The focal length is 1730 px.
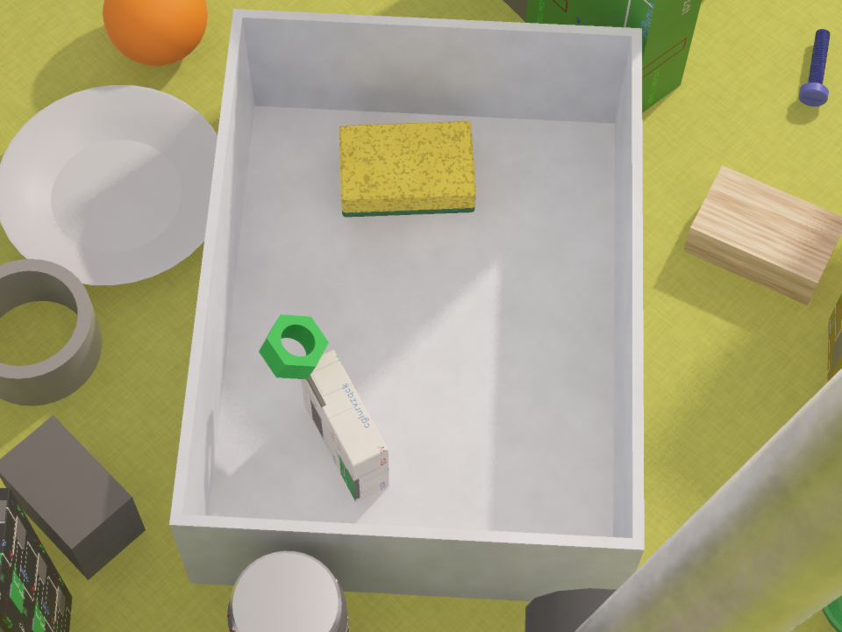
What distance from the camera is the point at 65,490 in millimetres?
1162

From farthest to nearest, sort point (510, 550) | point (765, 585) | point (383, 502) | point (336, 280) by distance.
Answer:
point (336, 280)
point (383, 502)
point (510, 550)
point (765, 585)

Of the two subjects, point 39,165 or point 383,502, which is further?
point 39,165

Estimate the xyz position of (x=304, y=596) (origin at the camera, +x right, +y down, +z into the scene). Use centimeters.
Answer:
(-7.1, 17.2, 106.4)

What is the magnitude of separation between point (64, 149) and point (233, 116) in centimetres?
17.5

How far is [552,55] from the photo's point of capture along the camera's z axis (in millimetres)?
1293

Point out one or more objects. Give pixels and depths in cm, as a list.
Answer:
- box (346, 427): 117.6 cm
- plate (110, 183): 134.1 cm

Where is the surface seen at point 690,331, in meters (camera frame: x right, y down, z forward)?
(0.201, 0.011, 1.292)

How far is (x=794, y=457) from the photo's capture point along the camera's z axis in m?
0.651

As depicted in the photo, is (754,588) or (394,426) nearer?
(754,588)

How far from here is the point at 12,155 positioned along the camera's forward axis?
4.367 ft

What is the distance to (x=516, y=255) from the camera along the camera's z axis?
1316mm

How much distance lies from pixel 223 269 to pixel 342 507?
0.621 feet

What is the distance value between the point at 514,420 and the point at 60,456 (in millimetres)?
323

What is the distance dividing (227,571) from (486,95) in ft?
1.393

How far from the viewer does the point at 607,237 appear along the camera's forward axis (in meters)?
1.324

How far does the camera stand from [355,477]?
1.184 m

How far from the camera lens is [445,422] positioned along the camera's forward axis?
4.117 ft
